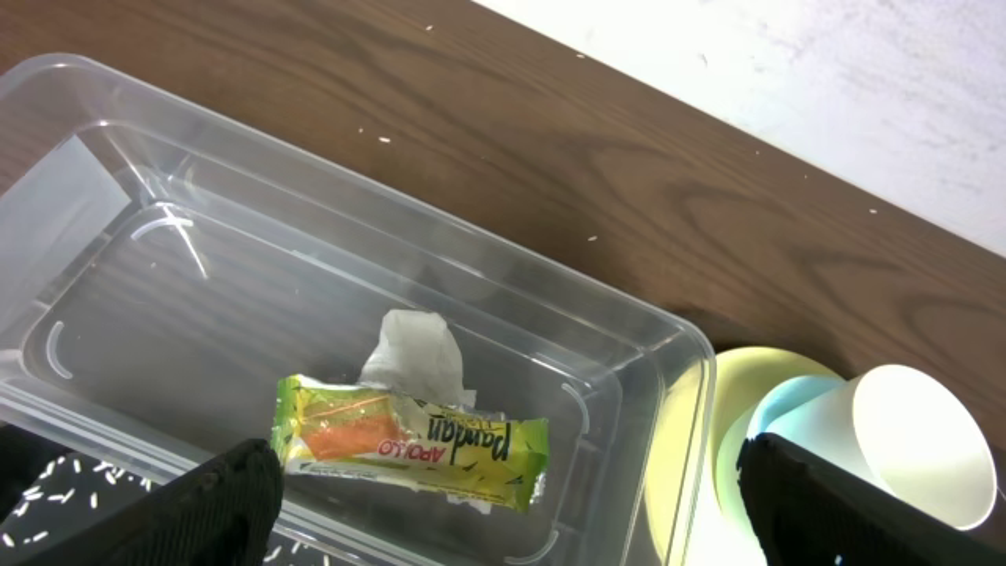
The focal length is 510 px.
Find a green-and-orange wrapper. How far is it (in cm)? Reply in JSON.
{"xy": [354, 431], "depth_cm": 24.2}
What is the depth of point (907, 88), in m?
0.367
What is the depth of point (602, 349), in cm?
27.8
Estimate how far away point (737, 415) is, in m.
0.326
